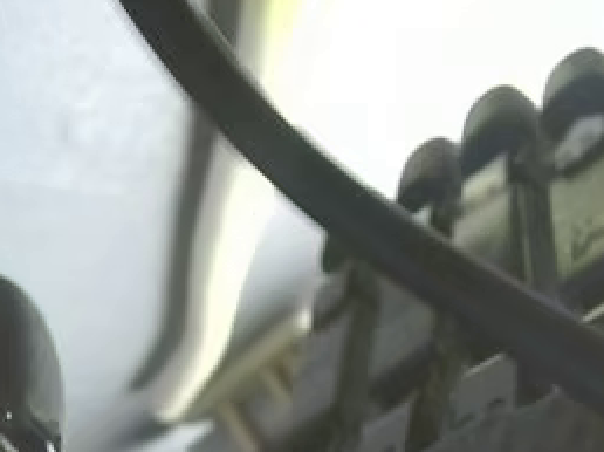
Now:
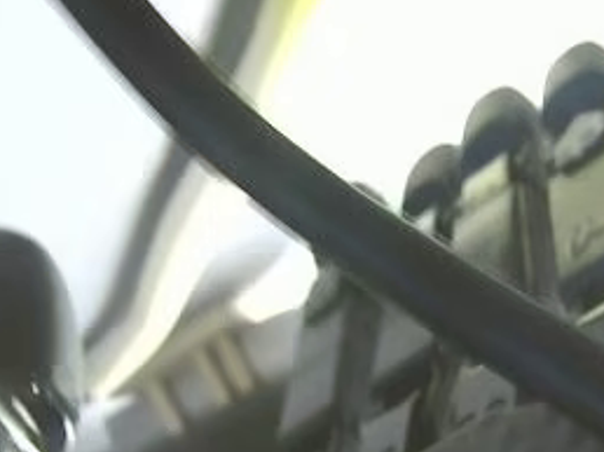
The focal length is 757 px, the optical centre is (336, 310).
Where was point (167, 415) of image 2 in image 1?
[243, 439]
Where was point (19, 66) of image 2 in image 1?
[14, 61]
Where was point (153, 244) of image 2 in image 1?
[193, 253]
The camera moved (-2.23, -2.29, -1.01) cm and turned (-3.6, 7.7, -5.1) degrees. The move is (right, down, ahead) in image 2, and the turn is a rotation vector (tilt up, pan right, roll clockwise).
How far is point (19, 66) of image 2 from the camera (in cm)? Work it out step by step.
Same point in image 1: (14, 61)
Lens distortion: small
With the camera's turn undone = (14, 61) rotated by (3.6, -7.7, 5.1) degrees = (-96, -48)
Disparity in x = -96 − 19 = -115 px
Pixels from centre = -96 − 336 = -432 px
Depth = (focal length × move right − pixels from centre × move ahead) ÷ disparity = (757 × (-2.23) − (-432) × (-1.01)) ÷ (-115) = (-1688.11 − 436.32) ÷ (-115) = -2124.43 ÷ (-115) = 18.5 cm
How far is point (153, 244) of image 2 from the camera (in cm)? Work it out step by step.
Same point in image 1: (193, 253)
Lens distortion: small
With the camera's turn undone = (193, 253) rotated by (3.6, -7.7, 5.1) degrees = (91, 184)
Disparity in x = 91 − 153 = -62 px
Pixels from centre = 91 − 336 = -245 px
Depth = (focal length × move right − pixels from centre × move ahead) ÷ disparity = (757 × (-2.23) − (-245) × (-1.01)) ÷ (-62) = (-1688.11 − 247.45) ÷ (-62) = -1935.56 ÷ (-62) = 31.2 cm
